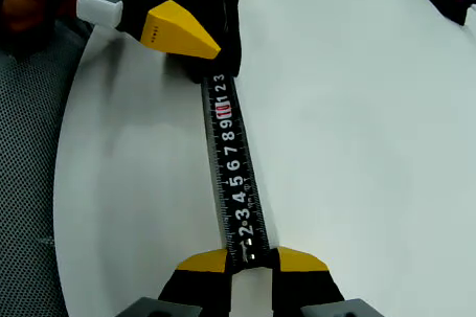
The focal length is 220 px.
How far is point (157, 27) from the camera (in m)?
0.114
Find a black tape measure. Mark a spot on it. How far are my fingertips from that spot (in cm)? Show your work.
Where the fingertips would meet: pixel (257, 240), depth ~ 12.5 cm
Black tape measure: pixel (234, 183), depth ~ 11.8 cm
Ahead = object depth - fingertip depth = 11.8 - 12.5 = -0.7 cm
Right of the fingertips ~ -1.3 cm
Down from the fingertips ~ -3.8 cm
Total distance = sqrt(ahead**2 + right**2 + down**2) = sqrt((-0.7)**2 + (-1.3)**2 + (-3.8)**2) = 4.1 cm
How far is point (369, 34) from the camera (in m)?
0.191
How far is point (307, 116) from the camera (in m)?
0.156
